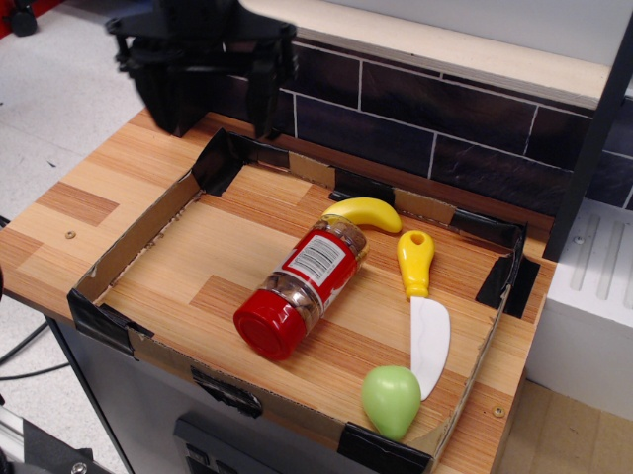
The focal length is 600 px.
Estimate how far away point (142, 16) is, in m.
0.327
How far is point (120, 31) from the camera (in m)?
0.318
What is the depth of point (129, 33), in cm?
31.7
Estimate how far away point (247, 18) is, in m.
0.321
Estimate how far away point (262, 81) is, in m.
0.324
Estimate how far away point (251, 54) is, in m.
0.331
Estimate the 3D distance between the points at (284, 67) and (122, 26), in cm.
8.9
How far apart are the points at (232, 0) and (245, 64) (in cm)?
3.6
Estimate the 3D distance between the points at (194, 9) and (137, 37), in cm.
4.0
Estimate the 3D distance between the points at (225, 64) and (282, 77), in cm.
3.2
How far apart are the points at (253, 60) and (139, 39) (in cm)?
6.5
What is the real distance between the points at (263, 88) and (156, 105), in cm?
6.6
